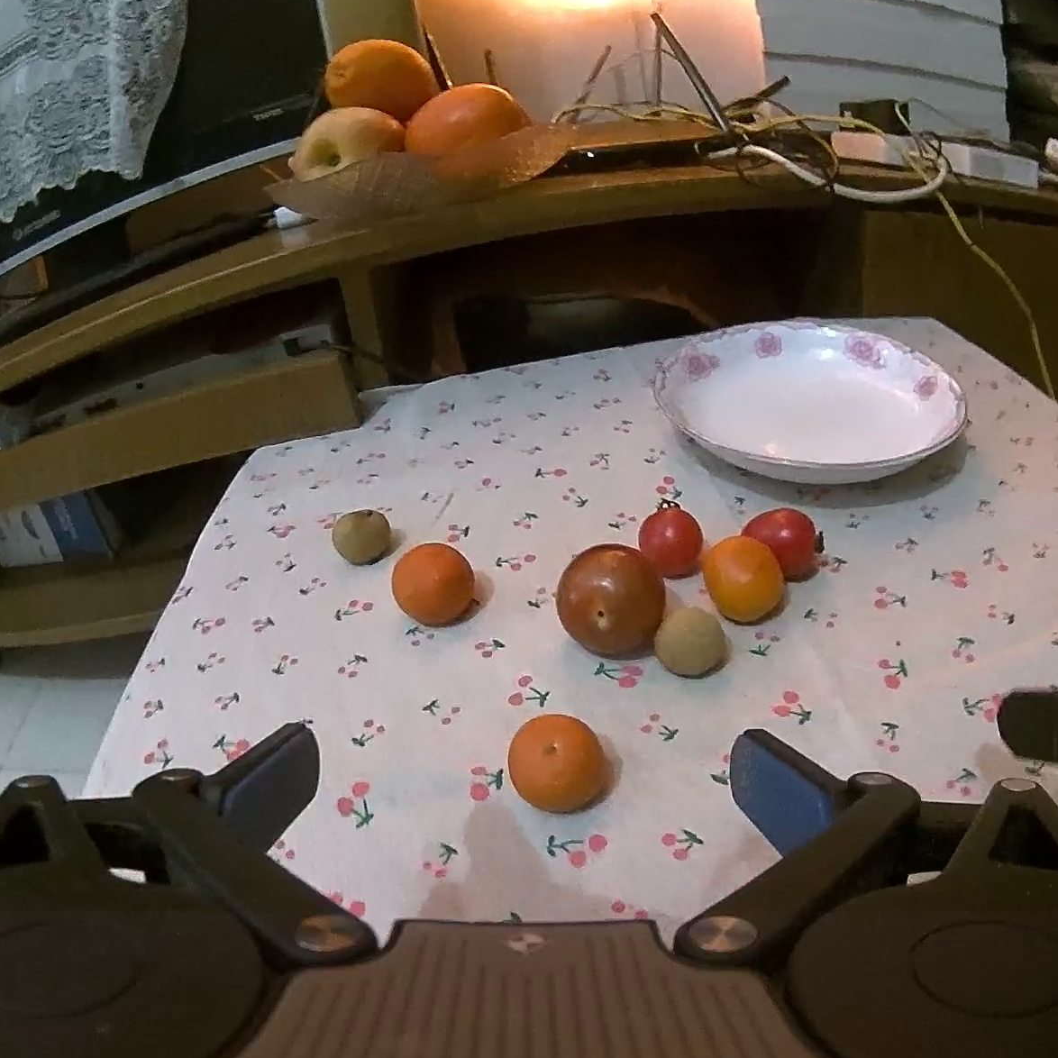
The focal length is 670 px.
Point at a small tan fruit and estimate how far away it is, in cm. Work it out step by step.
Position in the image: (689, 640)
Opposite edges: (692, 606), (692, 678)
Size in pixels = 678 - 606 = 72 px
Real size ≈ 2.7 cm
Depth = focal length × real size / size in pixels = 670 × 2.7 / 72 = 25.1 cm
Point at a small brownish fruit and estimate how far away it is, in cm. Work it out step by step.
Position in the image: (360, 536)
Opposite edges: (335, 550), (389, 523)
Size in pixels = √((389 - 335)² + (550 - 523)²) = 60 px
Real size ≈ 3.0 cm
Depth = focal length × real size / size in pixels = 670 × 3.0 / 60 = 33.5 cm
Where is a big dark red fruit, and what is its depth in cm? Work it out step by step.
Position in the image: (608, 599)
Opposite edges: (610, 544), (610, 659)
Size in pixels = 659 - 544 = 115 px
Real size ≈ 4.3 cm
Depth = focal length × real size / size in pixels = 670 × 4.3 / 115 = 25.1 cm
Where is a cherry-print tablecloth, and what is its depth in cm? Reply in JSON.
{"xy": [428, 710], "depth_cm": 25.2}
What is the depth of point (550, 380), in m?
0.462
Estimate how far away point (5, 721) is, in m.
0.641
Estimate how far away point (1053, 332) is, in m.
0.458
